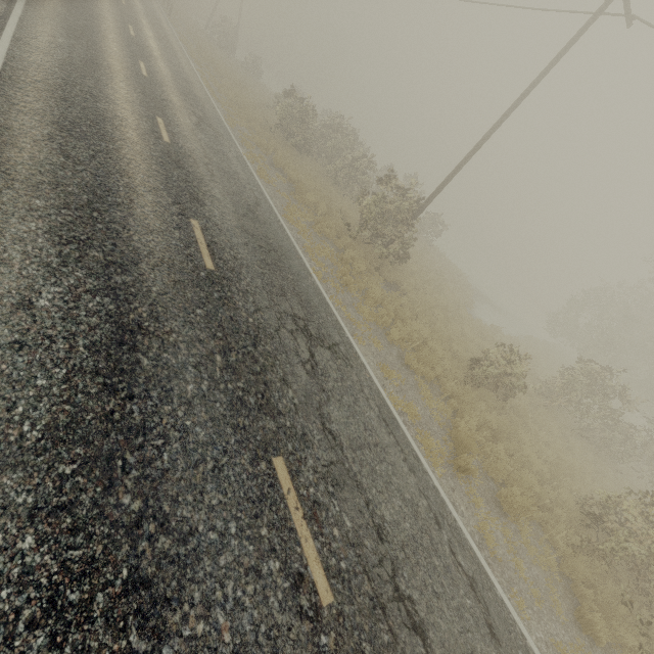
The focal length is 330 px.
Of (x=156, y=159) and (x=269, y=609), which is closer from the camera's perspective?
(x=269, y=609)

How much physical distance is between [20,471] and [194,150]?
34.7ft

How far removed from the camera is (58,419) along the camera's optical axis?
135 inches

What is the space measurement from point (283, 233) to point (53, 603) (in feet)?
31.9

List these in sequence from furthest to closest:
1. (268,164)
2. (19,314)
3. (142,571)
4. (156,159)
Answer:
(268,164)
(156,159)
(19,314)
(142,571)

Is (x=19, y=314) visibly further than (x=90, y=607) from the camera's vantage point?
Yes

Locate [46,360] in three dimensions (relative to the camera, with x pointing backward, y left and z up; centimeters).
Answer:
(-376, 323, -38)

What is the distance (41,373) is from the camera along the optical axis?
364cm

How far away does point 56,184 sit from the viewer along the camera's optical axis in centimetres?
582

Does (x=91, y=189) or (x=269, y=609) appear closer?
(x=269, y=609)

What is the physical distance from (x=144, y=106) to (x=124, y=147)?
153 inches

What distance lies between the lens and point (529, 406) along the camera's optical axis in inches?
592

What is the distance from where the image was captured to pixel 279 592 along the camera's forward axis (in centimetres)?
353

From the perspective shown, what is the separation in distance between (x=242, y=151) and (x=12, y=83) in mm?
8161

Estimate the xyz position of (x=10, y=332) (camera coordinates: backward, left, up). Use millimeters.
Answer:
(-3748, 3625, -64)

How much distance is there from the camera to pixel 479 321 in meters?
19.6

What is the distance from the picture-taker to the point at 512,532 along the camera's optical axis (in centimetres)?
709

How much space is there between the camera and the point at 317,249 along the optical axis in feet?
39.4

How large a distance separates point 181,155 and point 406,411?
31.8 ft

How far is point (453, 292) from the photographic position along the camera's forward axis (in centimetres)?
2145

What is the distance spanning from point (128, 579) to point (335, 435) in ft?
11.1

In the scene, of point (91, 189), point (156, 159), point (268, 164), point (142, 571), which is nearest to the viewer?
point (142, 571)

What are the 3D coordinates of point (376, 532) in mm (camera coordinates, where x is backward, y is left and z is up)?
(-4820, -731, -3035)
